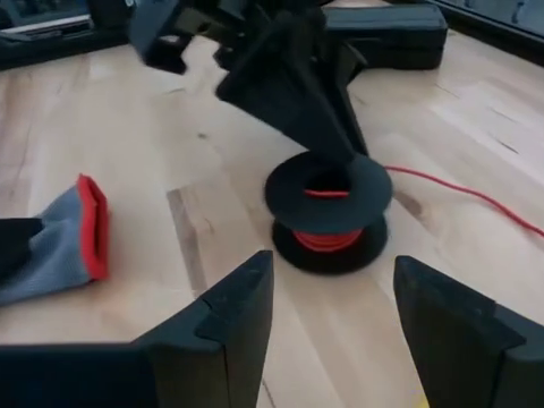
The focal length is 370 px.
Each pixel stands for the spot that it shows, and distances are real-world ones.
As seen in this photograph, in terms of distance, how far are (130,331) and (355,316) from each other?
10.8 centimetres

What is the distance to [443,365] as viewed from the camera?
0.074 meters

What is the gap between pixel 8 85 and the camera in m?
0.426

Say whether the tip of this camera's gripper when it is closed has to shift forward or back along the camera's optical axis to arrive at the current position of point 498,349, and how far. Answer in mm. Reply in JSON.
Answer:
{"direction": "back", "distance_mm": 51}

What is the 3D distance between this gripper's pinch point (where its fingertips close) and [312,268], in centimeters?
8.7

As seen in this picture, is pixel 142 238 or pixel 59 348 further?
pixel 142 238

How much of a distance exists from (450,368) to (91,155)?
300 millimetres

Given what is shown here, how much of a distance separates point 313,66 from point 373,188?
0.316ft

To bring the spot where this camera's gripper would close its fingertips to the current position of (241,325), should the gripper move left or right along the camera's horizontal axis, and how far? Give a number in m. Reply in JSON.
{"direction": "left", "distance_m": 0.025}

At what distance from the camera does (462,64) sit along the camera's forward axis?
13.66 inches

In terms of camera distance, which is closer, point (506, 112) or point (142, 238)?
point (142, 238)

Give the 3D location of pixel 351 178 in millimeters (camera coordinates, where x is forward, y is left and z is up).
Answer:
(190, -42, 13)

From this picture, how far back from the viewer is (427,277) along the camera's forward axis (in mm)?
86

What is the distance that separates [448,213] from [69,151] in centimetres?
29.1

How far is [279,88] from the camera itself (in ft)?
0.651

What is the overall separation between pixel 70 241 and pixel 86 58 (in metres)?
0.349

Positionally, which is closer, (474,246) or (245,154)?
(474,246)

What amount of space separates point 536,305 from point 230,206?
0.174 meters

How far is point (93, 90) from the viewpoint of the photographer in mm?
393

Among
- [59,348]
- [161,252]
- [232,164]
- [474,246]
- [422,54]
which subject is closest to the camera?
[59,348]

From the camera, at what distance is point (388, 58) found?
346 mm

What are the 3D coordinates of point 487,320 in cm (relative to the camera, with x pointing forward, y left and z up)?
(6.4, -4.0, -2.2)

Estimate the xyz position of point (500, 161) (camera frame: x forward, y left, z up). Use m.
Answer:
(0.236, -0.155, 0.029)

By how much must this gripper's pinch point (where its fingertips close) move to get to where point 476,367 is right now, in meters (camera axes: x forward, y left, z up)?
(-0.045, -0.017, -0.011)

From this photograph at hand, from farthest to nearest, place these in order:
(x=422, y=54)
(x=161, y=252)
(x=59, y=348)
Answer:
(x=422, y=54) → (x=161, y=252) → (x=59, y=348)

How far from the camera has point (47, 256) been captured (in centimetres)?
20.3

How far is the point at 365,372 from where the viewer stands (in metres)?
0.151
